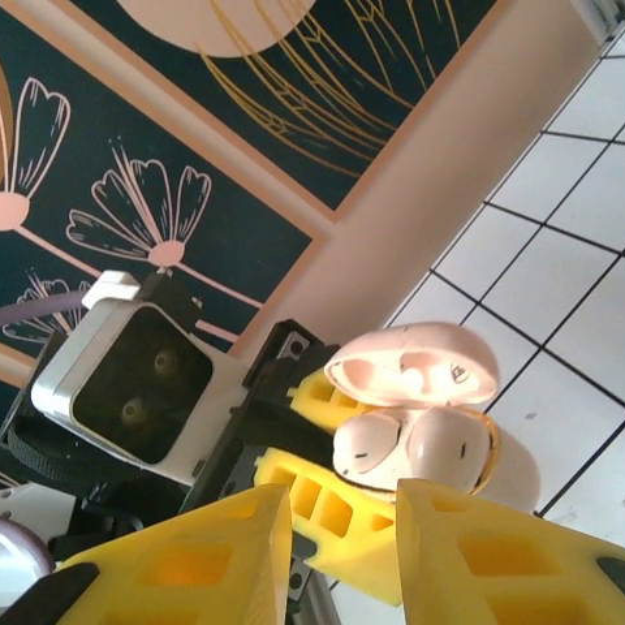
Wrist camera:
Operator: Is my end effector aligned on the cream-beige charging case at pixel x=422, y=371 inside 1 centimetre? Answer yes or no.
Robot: No.
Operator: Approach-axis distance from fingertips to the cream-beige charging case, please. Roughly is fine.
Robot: 5 centimetres.
